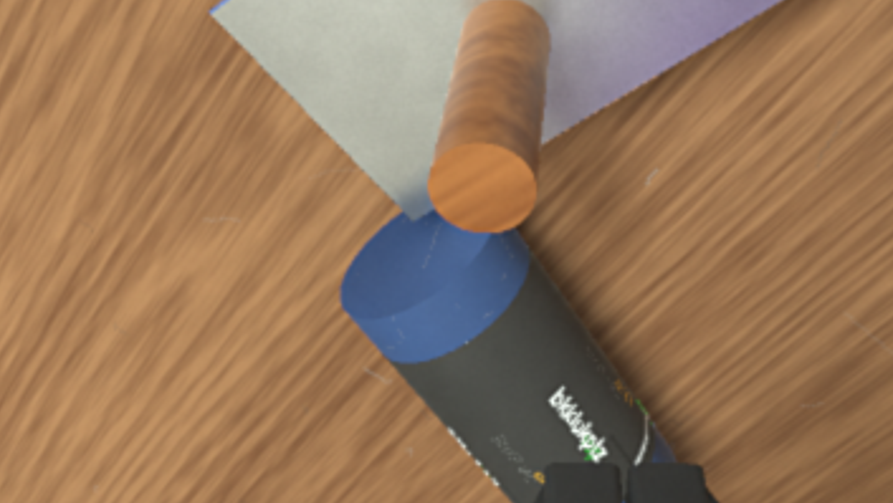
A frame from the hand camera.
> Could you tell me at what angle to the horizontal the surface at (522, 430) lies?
approx. 10°
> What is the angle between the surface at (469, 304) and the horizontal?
approx. 34°
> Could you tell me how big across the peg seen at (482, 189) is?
approx. 2 centimeters
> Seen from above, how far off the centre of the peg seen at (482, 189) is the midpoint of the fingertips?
approx. 3 centimeters
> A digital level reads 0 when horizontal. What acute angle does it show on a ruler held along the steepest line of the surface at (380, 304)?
approx. 89°
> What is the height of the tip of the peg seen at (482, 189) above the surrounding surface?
approx. 5 centimeters
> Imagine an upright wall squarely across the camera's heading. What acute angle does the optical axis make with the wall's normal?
approx. 51°
